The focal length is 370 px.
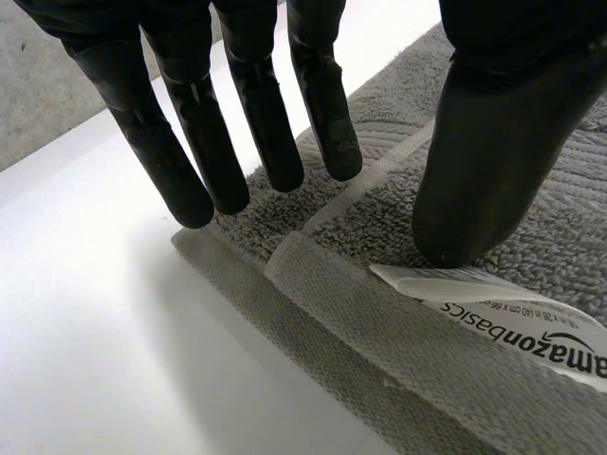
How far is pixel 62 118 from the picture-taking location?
1.572ft

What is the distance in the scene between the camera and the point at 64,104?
0.477m

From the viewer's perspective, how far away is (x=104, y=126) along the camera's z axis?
449 mm

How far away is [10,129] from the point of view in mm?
452

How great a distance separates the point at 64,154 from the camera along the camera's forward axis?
0.424 meters

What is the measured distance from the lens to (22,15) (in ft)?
1.398
